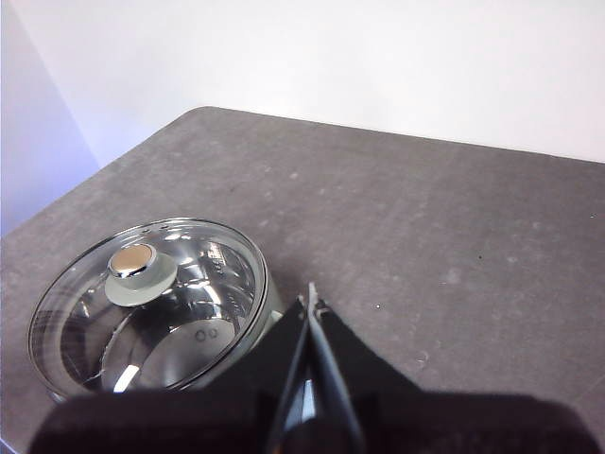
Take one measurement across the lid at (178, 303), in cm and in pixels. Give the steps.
Real size ≈ 24.7 cm
Endpoints: (26, 342), (269, 281)
Size in the image = √((269 - 26)² + (342 - 281)²) = 251 px
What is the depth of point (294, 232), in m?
0.693
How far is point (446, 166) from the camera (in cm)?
76.9
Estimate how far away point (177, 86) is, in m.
1.133
